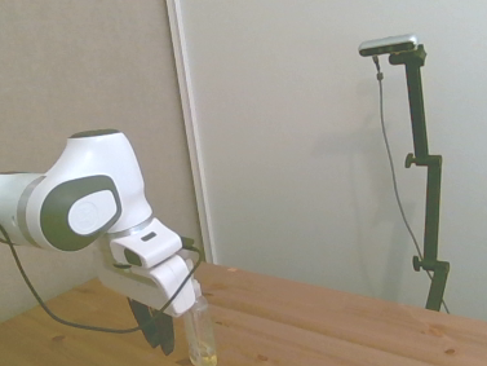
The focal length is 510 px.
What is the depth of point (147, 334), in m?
0.788
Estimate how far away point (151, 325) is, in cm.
79.2
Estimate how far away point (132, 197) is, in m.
0.674
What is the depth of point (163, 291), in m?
0.675
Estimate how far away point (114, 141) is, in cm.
65.4
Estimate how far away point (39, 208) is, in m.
0.581
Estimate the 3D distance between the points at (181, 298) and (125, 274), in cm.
11.0
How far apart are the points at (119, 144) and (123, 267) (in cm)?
17.3
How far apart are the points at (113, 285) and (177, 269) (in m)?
0.161
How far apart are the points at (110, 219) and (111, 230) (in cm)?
5.0
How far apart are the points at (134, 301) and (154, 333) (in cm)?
6.6
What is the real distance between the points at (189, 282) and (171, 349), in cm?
14.6
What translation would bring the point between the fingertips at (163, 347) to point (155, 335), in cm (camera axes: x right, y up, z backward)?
-1.3, 1.5, -1.1
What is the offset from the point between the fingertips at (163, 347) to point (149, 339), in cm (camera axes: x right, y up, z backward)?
-2.2, 1.1, -0.2
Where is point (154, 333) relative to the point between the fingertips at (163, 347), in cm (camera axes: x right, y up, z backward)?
-1.5, 2.0, -0.8
